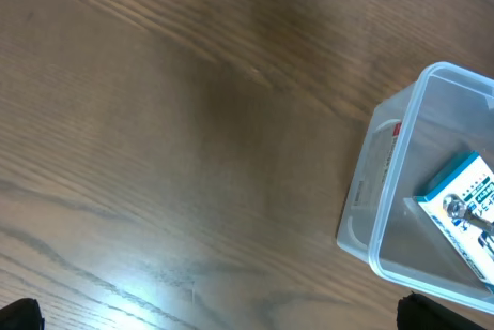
Q1. How far must the jaws travel forward to reach the level of the container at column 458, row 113? Tell me briefly.
A1. Estimated 0.30 m.

Q2. The container sideways from the fingers: how far? Tell me briefly.
A2. Around 0.24 m to the right.

